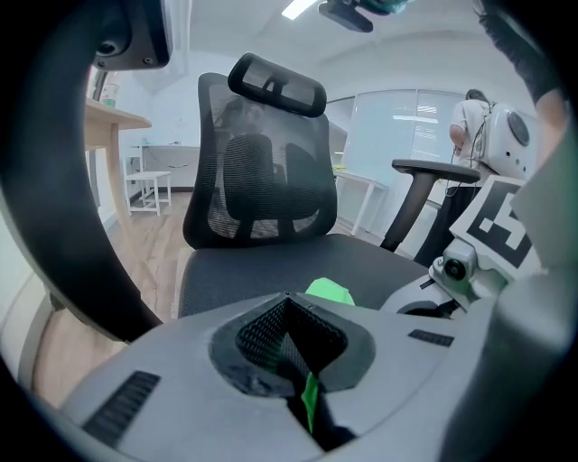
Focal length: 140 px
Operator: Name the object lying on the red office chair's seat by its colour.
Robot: The chair is black, not red; the object is green.
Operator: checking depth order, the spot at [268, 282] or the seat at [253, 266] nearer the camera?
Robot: the spot at [268, 282]
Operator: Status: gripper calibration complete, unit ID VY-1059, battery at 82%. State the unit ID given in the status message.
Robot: The unit ID is VY-1059.
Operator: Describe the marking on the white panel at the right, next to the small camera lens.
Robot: A black-and-white square marker pattern
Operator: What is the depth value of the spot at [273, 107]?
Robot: 37.9 cm
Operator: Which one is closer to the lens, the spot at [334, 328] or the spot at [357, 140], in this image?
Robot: the spot at [334, 328]
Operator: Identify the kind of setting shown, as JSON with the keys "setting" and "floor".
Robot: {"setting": "indoor office or lab room", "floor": "light wood-look"}
